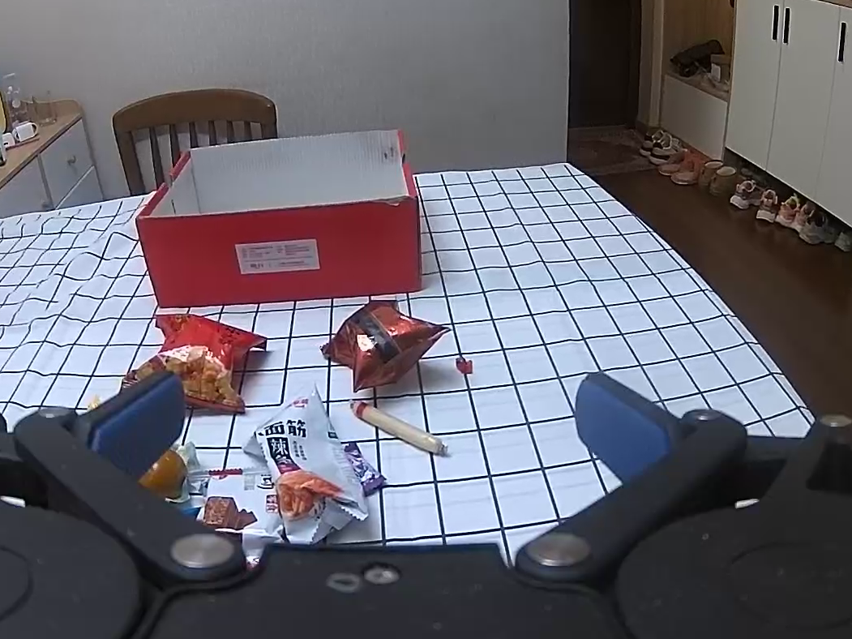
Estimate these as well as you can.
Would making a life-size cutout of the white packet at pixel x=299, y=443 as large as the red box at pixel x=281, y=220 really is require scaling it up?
yes
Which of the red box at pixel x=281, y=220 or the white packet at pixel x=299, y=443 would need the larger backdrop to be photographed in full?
the red box
